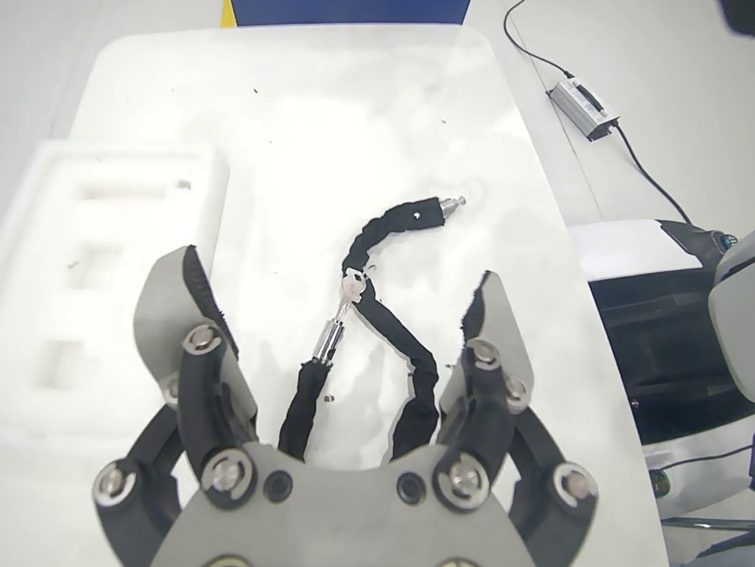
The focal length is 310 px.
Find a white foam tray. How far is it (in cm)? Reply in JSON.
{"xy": [49, 370], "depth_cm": 24.6}
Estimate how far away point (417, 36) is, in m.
0.472
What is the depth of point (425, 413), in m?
0.256
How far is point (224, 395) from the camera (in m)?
0.081
